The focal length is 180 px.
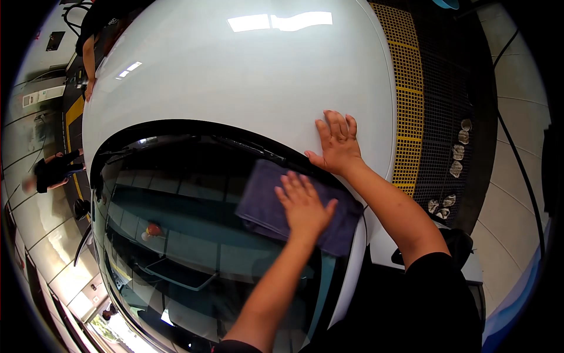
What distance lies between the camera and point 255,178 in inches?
17.40

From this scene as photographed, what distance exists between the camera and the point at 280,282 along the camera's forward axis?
1.048 ft

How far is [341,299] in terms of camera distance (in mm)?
414

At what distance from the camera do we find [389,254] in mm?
463

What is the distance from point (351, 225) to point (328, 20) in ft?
2.521

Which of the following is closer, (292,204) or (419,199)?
(292,204)

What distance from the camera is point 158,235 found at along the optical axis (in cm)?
59.5

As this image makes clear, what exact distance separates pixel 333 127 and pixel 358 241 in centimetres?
31.9

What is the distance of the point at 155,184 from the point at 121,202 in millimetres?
298

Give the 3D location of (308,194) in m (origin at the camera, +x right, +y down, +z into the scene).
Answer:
(0.073, 0.055, 0.440)

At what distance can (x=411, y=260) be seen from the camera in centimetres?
21.1

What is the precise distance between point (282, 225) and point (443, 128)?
5.155 feet

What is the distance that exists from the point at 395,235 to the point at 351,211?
179mm

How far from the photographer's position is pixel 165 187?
3.570 feet

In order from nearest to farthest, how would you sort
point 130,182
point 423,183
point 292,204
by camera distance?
point 292,204 < point 130,182 < point 423,183

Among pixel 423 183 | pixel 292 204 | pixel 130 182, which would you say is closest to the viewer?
pixel 292 204

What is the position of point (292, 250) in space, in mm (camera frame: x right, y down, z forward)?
(28, 169, 369)

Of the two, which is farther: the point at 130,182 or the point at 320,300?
the point at 130,182

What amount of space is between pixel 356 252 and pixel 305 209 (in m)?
0.210

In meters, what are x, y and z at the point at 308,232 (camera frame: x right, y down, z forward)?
(0.066, 0.136, 0.396)

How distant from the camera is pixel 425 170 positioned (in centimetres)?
119.4

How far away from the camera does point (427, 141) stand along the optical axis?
1.118 m
